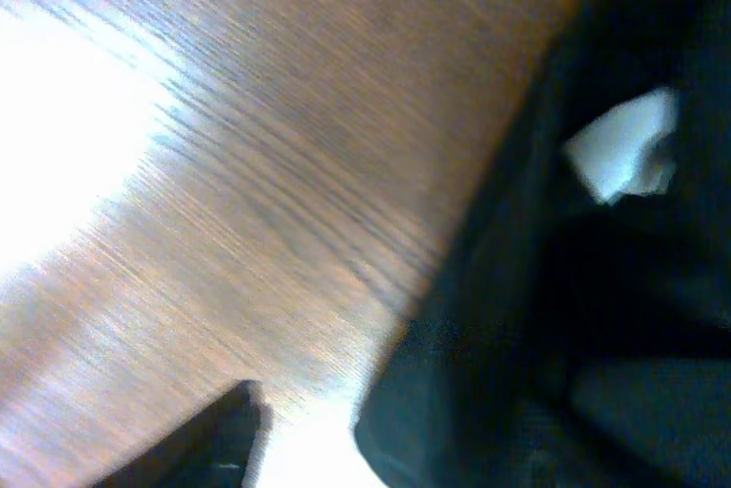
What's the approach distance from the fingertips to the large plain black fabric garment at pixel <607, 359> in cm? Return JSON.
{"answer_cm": 4.8}
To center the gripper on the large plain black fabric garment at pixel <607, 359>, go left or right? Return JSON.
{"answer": "right"}
